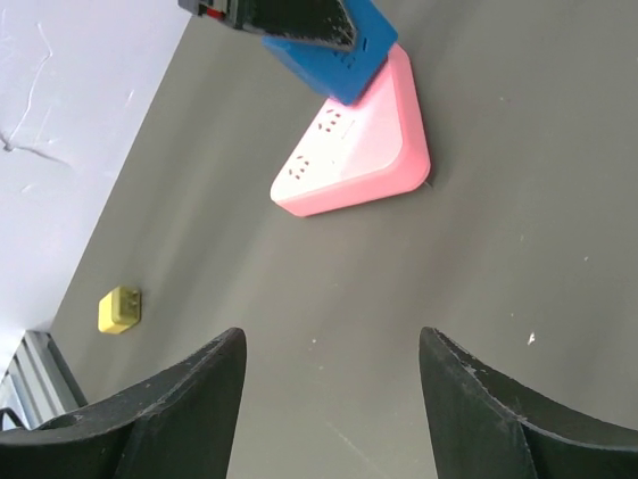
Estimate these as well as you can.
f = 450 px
Operator: Which is horizontally closer to the image's right edge, the yellow charger block seen at (119, 310) or the blue cube seen at (337, 74)?
Robot: the blue cube
Operator: Suppose the blue cube seen at (337, 74) is pushed on its left side, camera view. Does it slide toward the yellow charger block seen at (119, 310)?
Robot: no
